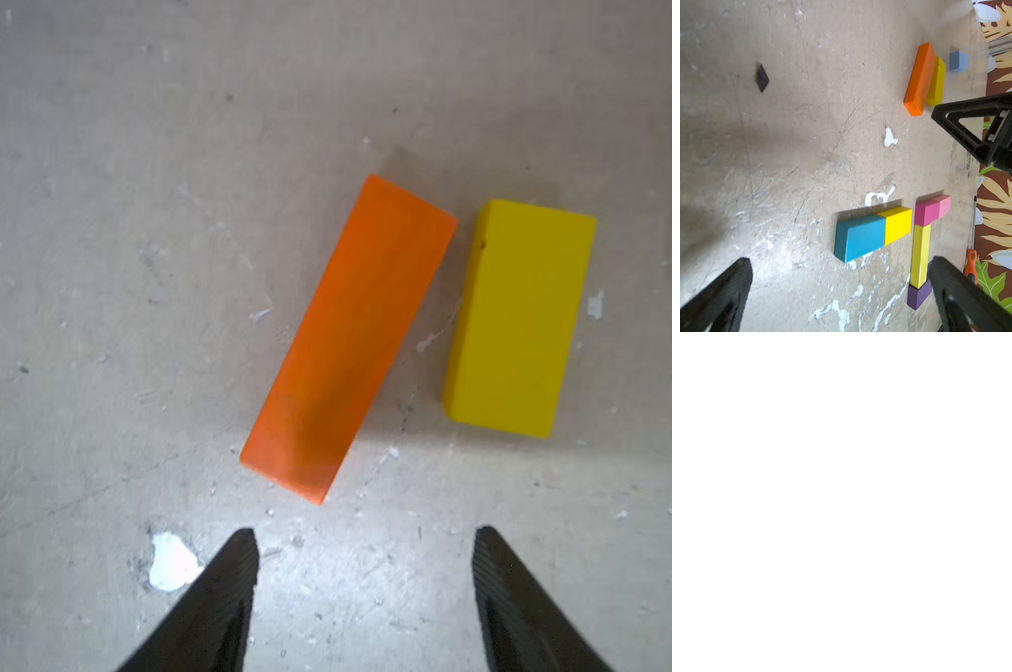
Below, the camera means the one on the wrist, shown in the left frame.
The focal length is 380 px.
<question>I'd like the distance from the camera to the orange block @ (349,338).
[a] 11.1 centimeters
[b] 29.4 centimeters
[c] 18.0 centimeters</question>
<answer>a</answer>
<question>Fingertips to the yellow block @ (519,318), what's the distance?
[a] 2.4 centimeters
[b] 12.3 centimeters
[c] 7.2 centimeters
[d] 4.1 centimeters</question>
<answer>c</answer>
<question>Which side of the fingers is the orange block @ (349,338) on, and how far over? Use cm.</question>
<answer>0.4 centimeters to the left.</answer>
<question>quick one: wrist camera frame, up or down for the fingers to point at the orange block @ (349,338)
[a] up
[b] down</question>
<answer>a</answer>
